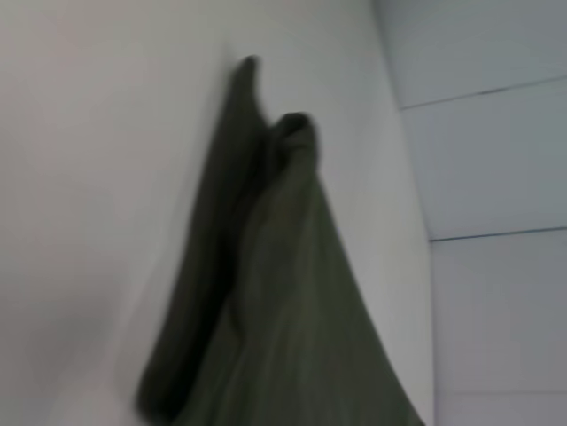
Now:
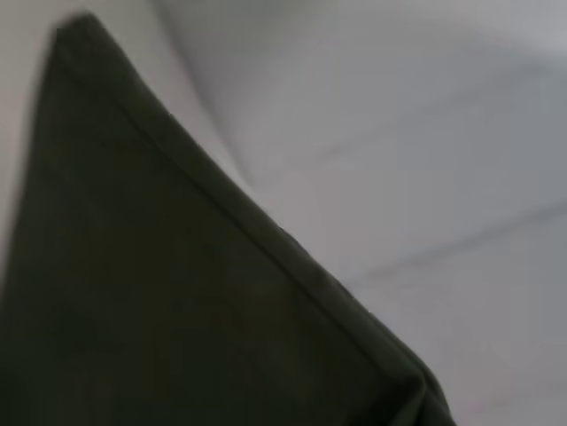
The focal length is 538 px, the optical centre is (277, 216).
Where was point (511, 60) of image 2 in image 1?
out of view
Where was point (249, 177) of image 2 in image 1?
[405, 106]
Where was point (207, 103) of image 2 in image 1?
[388, 22]
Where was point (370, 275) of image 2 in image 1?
[495, 233]
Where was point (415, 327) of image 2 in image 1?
[529, 292]
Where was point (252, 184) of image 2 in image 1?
[406, 113]
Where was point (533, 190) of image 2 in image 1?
out of view
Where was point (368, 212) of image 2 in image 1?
[514, 168]
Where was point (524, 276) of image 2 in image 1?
out of view
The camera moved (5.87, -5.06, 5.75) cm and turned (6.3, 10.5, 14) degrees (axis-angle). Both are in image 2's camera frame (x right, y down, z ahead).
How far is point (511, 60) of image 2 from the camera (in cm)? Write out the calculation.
Same point in image 1: out of view, so can't triangulate
Estimated depth ≈ 92.1 cm
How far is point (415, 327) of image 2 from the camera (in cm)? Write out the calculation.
Same point in image 1: (529, 292)
Lens distortion: small
With the camera's turn undone = (529, 292) rotated by (-6.3, -10.5, -14) degrees = (438, 297)
Parallax in y = 297 - 327 = -30 px
Pixels from centre = 297 - 216 = 81 px
Depth = (focal length × move down - pixels from centre × move ahead) / parallax = (538 × (-5.06) - 81 × 5.75) / (-30) = (-2722.28 - 465.75) / (-30) = -3188.03 / (-30) = 106.3 cm
